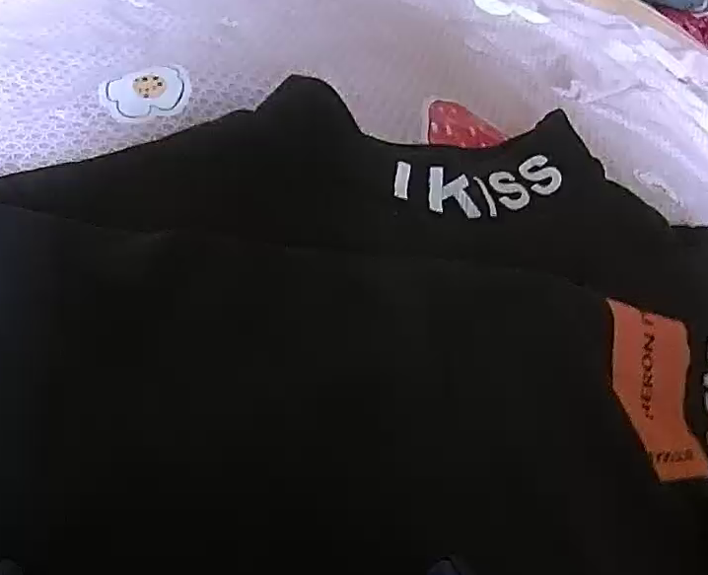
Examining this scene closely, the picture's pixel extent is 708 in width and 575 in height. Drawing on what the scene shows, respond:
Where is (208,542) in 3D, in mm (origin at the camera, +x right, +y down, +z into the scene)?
(-28, 50, 108)

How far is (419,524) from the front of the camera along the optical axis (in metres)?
0.13

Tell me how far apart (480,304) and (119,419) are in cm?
11.4

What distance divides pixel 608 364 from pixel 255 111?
0.487ft

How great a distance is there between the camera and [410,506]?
131mm

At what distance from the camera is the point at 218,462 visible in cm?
12.1

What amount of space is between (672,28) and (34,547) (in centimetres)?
123.8

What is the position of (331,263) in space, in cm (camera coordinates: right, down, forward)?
(-0.6, -0.7, 17.6)

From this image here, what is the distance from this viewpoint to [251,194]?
188 mm

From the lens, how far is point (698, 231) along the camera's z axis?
0.998ft

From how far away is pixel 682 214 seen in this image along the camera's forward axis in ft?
1.12

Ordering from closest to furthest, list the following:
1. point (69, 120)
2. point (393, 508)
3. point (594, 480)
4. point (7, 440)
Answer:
point (7, 440) < point (393, 508) < point (594, 480) < point (69, 120)

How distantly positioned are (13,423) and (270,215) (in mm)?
101

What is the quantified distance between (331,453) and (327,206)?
90 mm

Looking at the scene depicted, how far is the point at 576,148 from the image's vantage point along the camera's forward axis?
27.5 cm

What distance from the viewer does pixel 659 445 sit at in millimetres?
179

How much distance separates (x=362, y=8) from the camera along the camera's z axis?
1.180 ft

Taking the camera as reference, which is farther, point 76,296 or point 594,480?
point 594,480

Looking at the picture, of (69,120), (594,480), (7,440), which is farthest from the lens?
(69,120)

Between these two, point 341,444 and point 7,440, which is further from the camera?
point 341,444

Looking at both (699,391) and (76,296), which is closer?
(76,296)

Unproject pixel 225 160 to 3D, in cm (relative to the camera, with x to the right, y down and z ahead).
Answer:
(-4.0, -4.2, 19.4)

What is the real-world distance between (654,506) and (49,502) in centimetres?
16.4
